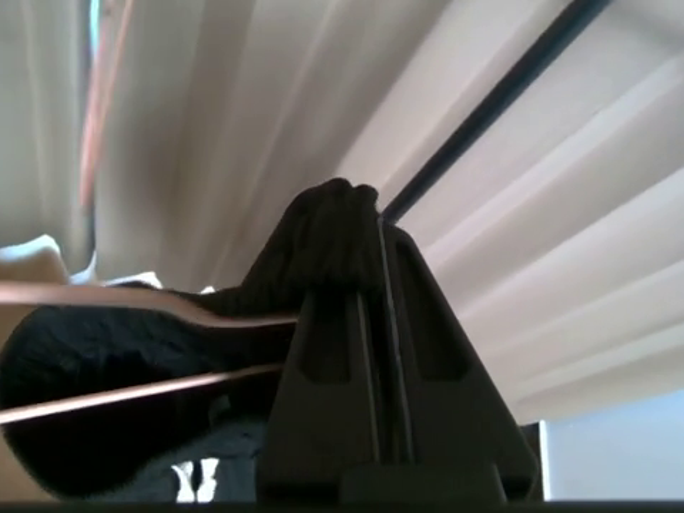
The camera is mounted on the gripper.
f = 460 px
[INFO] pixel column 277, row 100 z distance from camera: 66.3 cm
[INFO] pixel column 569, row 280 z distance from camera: 80.1 cm
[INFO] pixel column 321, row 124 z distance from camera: 69.3 cm
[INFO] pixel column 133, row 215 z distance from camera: 96.9 cm
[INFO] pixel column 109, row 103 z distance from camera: 69.8 cm
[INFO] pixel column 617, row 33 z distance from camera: 49.3 cm
